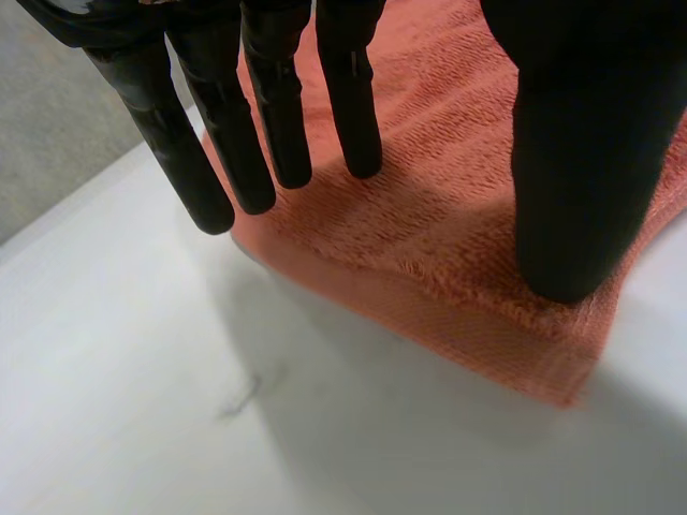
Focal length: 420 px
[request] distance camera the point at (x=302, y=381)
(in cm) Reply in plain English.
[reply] The point at (x=302, y=381) has a depth from the camera of 12.7 centimetres.
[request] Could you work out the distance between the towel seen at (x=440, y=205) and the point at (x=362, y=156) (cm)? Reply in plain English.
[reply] A string stretched from the towel seen at (x=440, y=205) to the point at (x=362, y=156) would measure 3.7 centimetres.
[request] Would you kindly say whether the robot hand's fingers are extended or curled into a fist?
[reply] The fingers are extended, pointing down toward the cloth.
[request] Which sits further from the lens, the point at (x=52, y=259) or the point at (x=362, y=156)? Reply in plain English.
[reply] Of the point at (x=362, y=156) and the point at (x=52, y=259), the more distant from the viewpoint is the point at (x=52, y=259).
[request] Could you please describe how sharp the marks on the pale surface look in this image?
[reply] The dark marks on the pale surface look rather soft and blurry.
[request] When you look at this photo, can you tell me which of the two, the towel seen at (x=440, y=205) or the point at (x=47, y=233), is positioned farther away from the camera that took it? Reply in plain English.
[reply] Of the towel seen at (x=440, y=205) and the point at (x=47, y=233), the more distant from the viewpoint is the point at (x=47, y=233).
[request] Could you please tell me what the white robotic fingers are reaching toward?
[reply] The fingers are black, not white.
